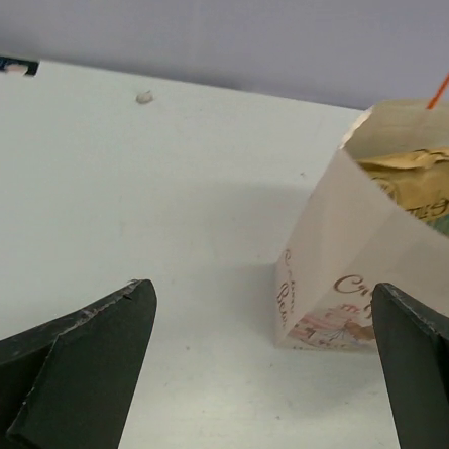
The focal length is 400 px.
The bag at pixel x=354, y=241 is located 5.8 in from the end effector's fingertips.
